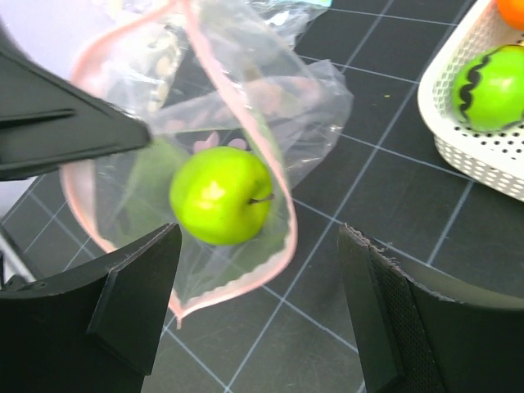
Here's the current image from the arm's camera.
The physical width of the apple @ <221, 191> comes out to 7.8 cm.
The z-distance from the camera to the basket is 26.1 cm.
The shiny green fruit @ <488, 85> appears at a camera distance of 29.7 cm.
